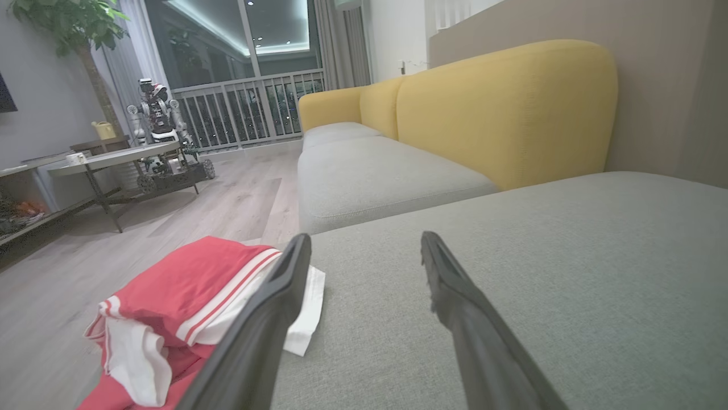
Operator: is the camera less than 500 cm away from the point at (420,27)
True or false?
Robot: True
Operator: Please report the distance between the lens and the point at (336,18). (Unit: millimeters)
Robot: Roughly 3387 mm
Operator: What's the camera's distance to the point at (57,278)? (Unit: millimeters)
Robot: Roughly 1303 mm
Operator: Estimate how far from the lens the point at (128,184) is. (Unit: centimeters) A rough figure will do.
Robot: Roughly 285 cm
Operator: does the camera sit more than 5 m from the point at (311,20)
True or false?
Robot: False
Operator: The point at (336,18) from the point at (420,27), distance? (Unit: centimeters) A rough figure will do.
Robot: Roughly 204 cm
